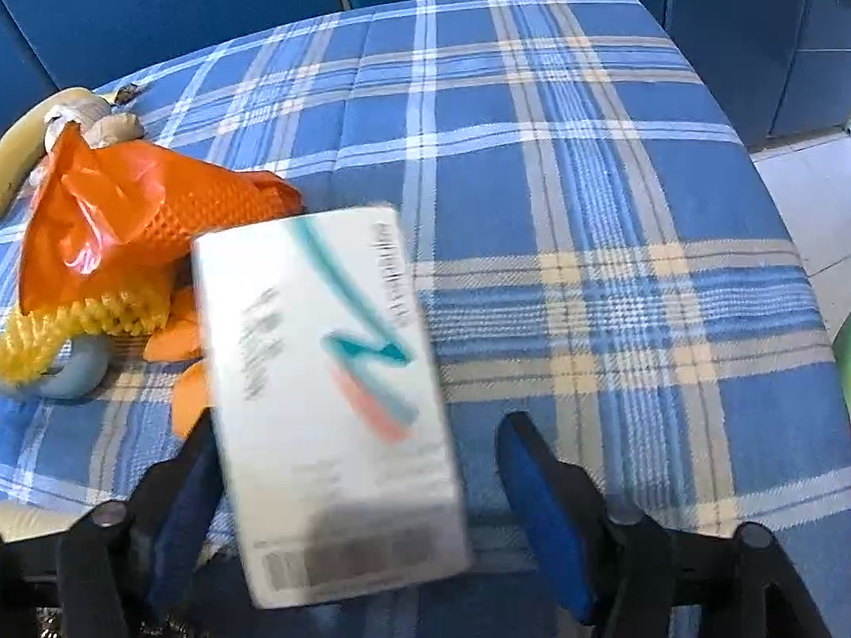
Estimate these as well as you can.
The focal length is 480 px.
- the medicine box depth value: 102 millimetres
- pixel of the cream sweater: no cream sweater in this image
